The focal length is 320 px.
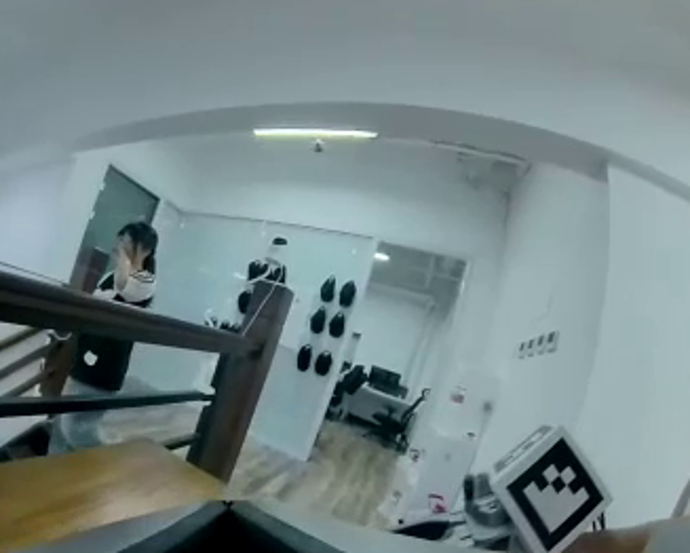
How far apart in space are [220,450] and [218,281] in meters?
2.604

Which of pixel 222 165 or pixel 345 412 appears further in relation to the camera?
pixel 345 412

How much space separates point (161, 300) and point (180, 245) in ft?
2.473

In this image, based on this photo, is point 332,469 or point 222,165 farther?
point 222,165

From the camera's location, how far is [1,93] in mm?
2313

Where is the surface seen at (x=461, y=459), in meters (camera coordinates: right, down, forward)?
(0.791, 1.071, 1.865)

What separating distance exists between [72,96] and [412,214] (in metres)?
3.294

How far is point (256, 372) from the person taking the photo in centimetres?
125.7

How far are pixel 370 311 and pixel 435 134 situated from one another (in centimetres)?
505.7

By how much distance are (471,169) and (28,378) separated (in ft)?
13.623

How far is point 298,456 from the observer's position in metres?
2.790

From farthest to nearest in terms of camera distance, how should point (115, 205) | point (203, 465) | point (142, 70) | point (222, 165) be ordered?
point (222, 165), point (115, 205), point (142, 70), point (203, 465)

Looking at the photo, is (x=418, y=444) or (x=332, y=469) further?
(x=332, y=469)

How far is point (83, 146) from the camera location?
79.57 inches

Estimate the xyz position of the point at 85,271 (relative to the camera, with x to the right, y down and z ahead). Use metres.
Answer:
(-1.589, -0.110, 1.571)

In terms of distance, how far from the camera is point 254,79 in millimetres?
1593

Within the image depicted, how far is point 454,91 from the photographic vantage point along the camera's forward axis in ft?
4.527

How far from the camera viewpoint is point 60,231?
213.8 centimetres

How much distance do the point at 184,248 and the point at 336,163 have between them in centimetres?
205.0

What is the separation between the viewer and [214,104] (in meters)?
1.598

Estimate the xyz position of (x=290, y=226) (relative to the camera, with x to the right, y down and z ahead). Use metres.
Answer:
(-0.572, -0.548, 3.520)

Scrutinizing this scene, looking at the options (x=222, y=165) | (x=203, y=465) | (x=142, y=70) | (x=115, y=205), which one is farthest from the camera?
(x=222, y=165)

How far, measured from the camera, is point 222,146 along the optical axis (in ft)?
12.455
